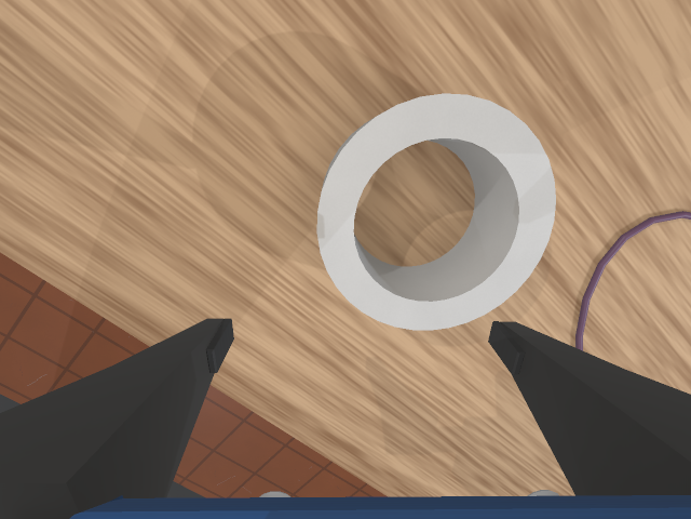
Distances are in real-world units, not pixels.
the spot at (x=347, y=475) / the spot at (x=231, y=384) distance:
12.8cm
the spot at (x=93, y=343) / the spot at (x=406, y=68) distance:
25.9cm
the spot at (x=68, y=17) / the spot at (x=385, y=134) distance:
16.4cm
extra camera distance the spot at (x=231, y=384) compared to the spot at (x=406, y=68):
6.4cm
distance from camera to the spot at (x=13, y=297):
20.1cm
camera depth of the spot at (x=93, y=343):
21.4cm
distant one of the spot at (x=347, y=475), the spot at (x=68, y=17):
the spot at (x=347, y=475)
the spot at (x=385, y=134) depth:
13.2cm
